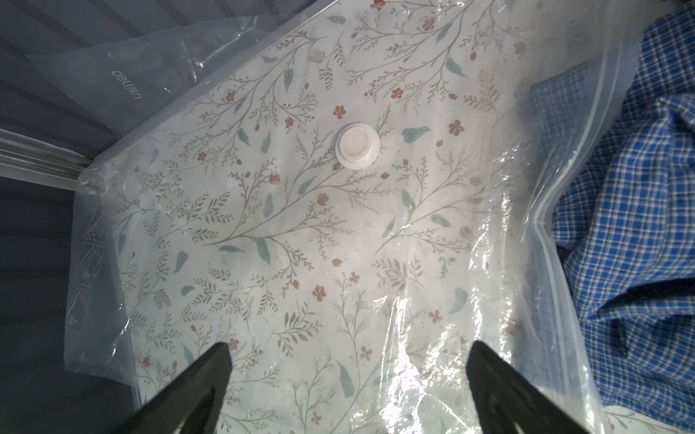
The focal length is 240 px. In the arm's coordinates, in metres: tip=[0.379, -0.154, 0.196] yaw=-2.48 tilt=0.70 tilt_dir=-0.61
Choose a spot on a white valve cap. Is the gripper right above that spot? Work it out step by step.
White valve cap: at (357, 147)
Going straight down, the gripper lands at: (388, 298)
Gap right in the picture ≈ -0.031 m
Gap up in the picture ≈ 0.167 m
Picture right, in the arm's axes = (cos(yaw), sin(yaw)) = (cos(-2.48), sin(-2.48)) = (-0.789, -0.614)
Picture up, in the arm's axes = (-sin(yaw), cos(yaw)) = (0.614, -0.789)
Move = gap right · picture right + gap up · picture up = -0.031 · (-0.789, -0.614) + 0.167 · (0.614, -0.789) = (0.127, -0.113) m
Goal = tip + move = (0.379, -0.154) + (0.127, -0.113) = (0.506, -0.267) m
Length of the move = √(0.127² + (-0.113)²) = 0.170 m
Lined up (within 0.02 m)? 0.170 ≥ 0.02, so no
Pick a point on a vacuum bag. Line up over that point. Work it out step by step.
Vacuum bag: at (263, 225)
Going straight down, the gripper lands at: (388, 298)
Gap right in the picture ≈ -0.158 m
Gap up in the picture ≈ 0.082 m
Picture right, in the arm's axes = (cos(yaw), sin(yaw)) = (cos(-2.48), sin(-2.48)) = (-0.789, -0.614)
Picture up, in the arm's axes = (-sin(yaw), cos(yaw)) = (0.614, -0.789)
Move = gap right · picture right + gap up · picture up = -0.158 · (-0.789, -0.614) + 0.082 · (0.614, -0.789) = (0.175, 0.032) m
Goal = tip + move = (0.379, -0.154) + (0.175, 0.032) = (0.554, -0.122) m
Length of the move = √(0.175² + 0.032²) = 0.178 m
Lined up before moving (within 0.02 m)? 0.178 ≥ 0.02, so no
